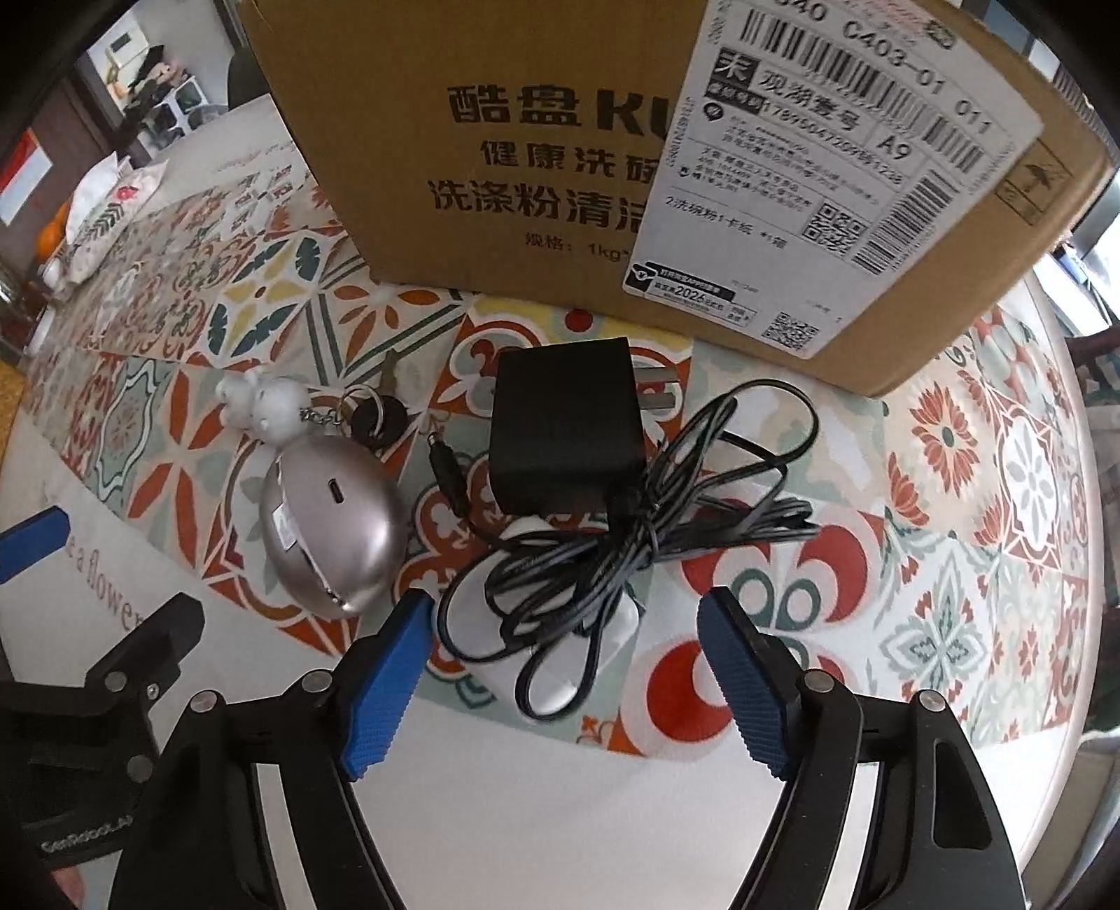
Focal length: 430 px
Quick check: is the black power adapter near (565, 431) narrow enough for fingers that open to 60 mm? Return a boolean.
True
To land on the black power adapter, should the cardboard box near (464, 165) move up or down on screen?
Down
